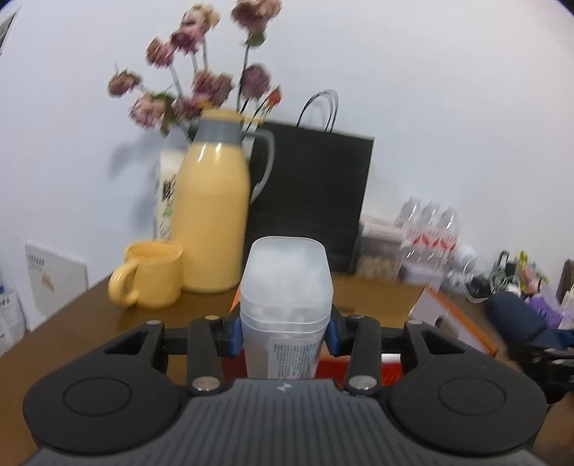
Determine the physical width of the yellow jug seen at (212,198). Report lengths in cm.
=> 13.1 centimeters, roughly.
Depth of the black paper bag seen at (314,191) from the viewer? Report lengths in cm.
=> 55.7 centimeters.
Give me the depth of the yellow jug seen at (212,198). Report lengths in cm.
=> Roughly 41.4 centimeters.
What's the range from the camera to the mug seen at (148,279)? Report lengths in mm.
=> That's 353 millimeters.
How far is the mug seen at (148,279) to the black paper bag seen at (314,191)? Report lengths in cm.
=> Just about 36.7 centimeters.
